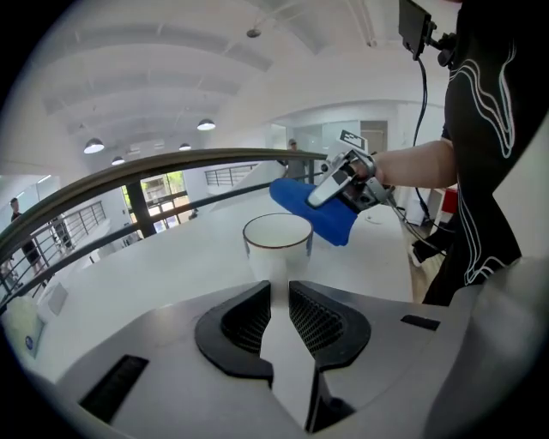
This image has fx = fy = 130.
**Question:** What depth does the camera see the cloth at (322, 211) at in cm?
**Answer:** About 18.5 centimetres

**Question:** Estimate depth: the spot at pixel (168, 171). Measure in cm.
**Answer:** About 41.3 centimetres

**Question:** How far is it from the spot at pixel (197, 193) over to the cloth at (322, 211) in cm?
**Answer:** About 658.9 centimetres

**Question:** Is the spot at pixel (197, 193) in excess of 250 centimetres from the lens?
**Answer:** Yes

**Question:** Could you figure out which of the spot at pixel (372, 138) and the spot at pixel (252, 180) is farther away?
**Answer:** The spot at pixel (372, 138)

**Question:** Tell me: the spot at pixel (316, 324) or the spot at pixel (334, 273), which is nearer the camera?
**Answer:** The spot at pixel (316, 324)

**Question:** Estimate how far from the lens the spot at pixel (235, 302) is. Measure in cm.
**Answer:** About 7.0 centimetres

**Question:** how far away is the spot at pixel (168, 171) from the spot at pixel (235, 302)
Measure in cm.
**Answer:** About 58.8 centimetres

